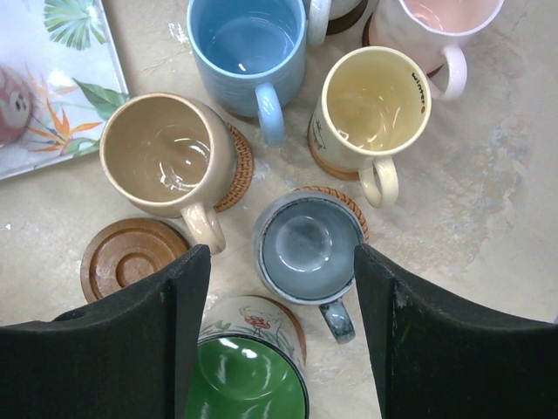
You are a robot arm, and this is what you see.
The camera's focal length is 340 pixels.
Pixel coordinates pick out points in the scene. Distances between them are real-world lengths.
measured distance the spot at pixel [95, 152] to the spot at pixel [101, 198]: 4.7 cm
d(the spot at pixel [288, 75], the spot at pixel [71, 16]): 24.2 cm
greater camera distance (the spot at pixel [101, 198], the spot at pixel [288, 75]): The spot at pixel [101, 198]
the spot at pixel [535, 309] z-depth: 35.3 cm
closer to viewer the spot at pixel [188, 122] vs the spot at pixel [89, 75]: The spot at pixel [188, 122]
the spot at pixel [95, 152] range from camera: 34.3 cm
